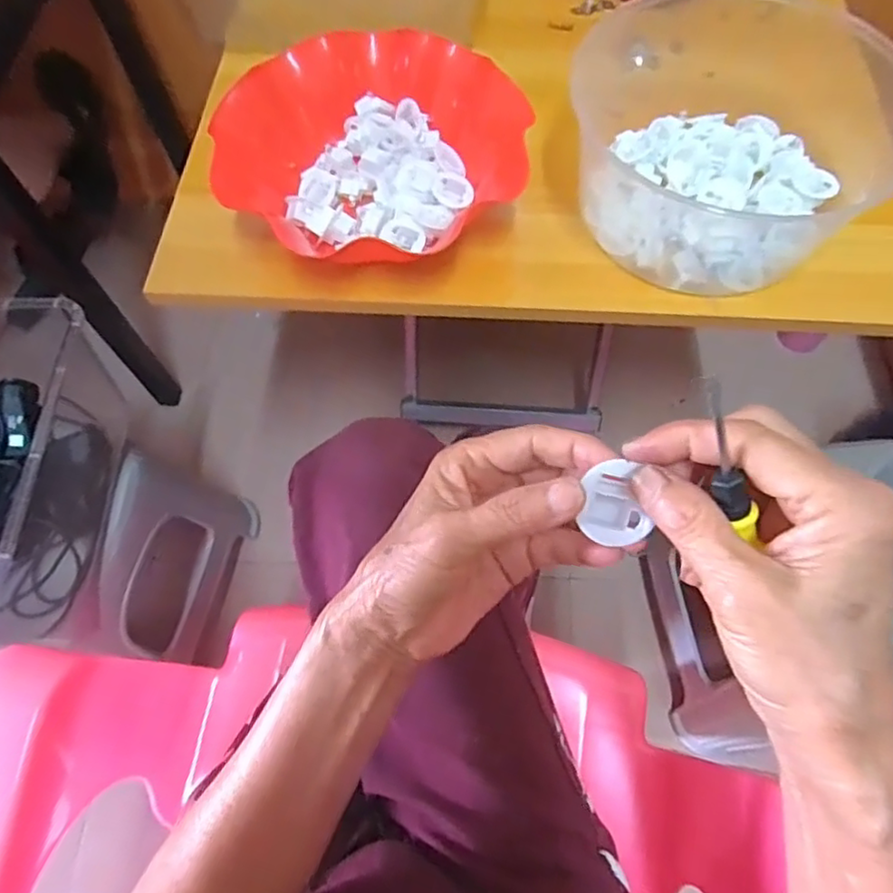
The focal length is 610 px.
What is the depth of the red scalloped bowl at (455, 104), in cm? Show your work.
Endpoints: (208, 126), (530, 126)
Real span ≈ 24.8 cm
Span in the image = 530 - 208 = 322 px
Distance = focal length * real span / span in the image = 610 * 24.8 / 322 = 47.0 cm
